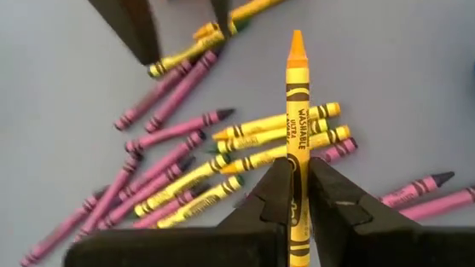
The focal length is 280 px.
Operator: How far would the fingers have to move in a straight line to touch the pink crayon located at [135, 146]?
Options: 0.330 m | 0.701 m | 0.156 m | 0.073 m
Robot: 0.156 m
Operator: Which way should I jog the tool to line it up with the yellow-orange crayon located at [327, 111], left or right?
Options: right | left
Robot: right
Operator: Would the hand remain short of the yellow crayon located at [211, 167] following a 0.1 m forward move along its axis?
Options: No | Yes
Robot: No
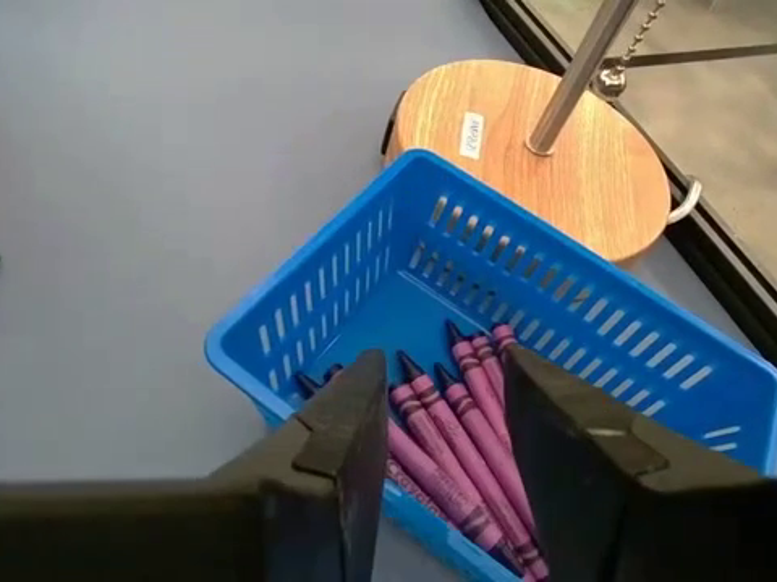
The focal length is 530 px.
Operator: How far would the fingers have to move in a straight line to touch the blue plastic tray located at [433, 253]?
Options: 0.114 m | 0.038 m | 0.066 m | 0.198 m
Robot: 0.114 m
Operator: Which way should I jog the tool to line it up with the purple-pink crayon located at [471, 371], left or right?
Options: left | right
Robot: right
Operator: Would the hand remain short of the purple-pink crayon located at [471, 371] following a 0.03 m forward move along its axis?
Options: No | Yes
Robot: Yes
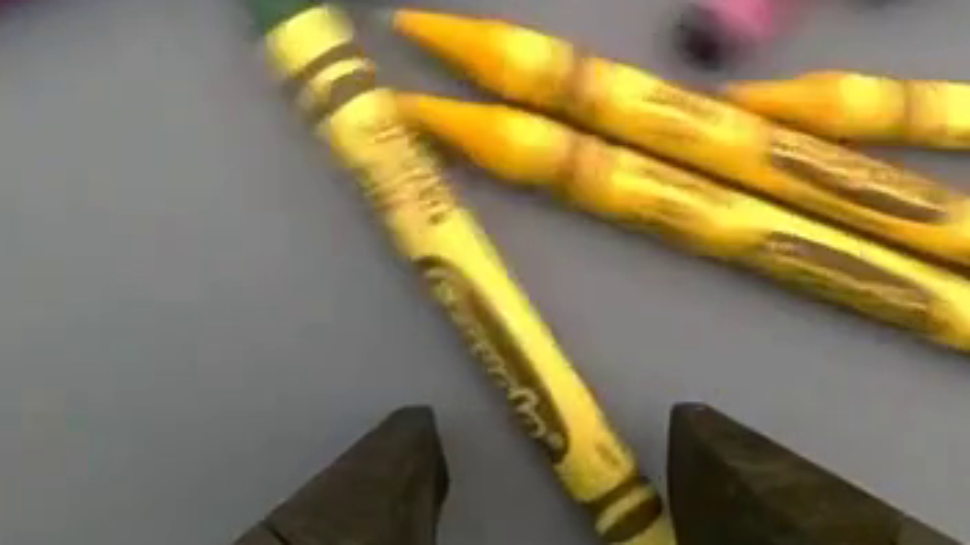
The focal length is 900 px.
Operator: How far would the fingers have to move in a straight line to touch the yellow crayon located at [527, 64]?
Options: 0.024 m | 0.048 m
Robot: 0.048 m
